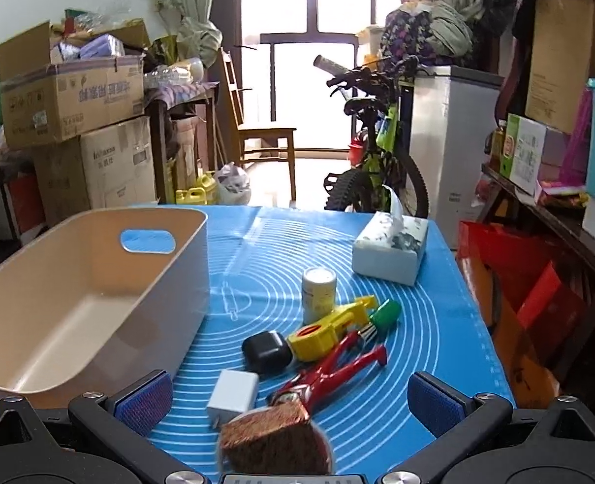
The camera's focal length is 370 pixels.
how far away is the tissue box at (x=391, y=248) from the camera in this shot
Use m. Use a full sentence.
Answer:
The distance between the lens and the tissue box at (x=391, y=248) is 0.464 meters.
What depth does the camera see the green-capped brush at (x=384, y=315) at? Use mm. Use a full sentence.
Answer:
From the lens, the green-capped brush at (x=384, y=315) is about 380 millimeters away.
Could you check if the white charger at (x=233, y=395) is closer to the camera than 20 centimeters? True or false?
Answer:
False
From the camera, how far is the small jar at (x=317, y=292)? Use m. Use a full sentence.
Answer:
The camera is separated from the small jar at (x=317, y=292) by 0.372 meters.
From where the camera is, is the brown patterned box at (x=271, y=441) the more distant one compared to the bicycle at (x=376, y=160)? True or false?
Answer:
False
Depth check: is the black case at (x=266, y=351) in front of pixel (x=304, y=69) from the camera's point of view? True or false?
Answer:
True
